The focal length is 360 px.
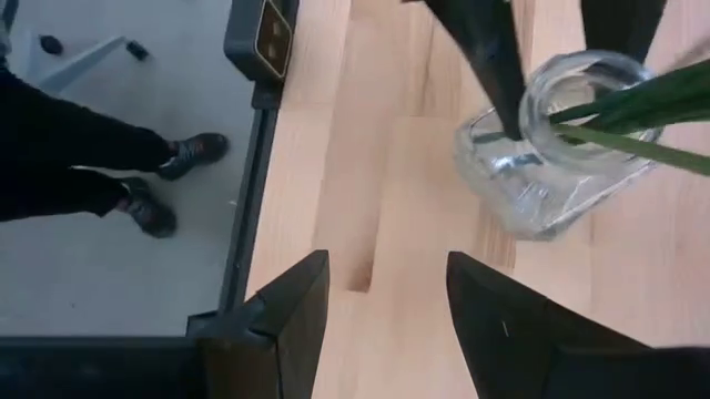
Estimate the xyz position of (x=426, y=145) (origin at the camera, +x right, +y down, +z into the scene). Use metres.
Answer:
(0.051, -0.041, 0.261)

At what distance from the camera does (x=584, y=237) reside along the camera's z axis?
233 millimetres

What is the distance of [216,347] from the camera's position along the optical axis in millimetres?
37

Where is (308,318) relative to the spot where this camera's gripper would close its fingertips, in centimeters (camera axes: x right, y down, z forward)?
(-2.1, 0.6, -3.3)

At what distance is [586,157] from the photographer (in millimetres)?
123

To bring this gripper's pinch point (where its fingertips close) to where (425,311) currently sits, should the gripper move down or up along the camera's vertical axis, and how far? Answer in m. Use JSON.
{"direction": "down", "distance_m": 0.056}

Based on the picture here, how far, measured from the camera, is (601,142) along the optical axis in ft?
0.361

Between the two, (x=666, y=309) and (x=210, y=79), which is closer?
(x=666, y=309)

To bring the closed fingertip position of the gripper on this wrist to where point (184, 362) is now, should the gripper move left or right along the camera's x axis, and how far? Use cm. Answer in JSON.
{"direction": "left", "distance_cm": 2.7}

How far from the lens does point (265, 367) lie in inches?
2.02

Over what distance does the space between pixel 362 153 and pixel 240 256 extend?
121 millimetres

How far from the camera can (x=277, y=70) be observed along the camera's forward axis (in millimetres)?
271

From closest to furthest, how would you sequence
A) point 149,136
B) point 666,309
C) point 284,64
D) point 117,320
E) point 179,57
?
point 666,309
point 284,64
point 149,136
point 117,320
point 179,57

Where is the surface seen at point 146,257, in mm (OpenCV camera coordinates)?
(-704, 187, 1195)

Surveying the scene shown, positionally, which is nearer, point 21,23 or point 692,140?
point 692,140

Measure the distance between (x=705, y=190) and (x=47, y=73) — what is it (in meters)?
1.904

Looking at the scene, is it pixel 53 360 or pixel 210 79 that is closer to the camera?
pixel 53 360

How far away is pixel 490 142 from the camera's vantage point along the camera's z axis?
161mm

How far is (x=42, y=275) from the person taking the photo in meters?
1.255

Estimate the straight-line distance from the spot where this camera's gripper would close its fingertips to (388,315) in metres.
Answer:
0.151

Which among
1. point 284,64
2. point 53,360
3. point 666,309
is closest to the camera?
point 53,360

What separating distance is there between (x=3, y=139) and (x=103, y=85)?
787 mm

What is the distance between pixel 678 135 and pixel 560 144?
6.88 inches

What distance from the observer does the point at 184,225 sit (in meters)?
1.194

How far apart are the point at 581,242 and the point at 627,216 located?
33 millimetres

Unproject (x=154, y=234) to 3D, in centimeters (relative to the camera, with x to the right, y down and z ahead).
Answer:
(-67.4, 10.8, 118.9)

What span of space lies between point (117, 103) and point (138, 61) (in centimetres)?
17.8
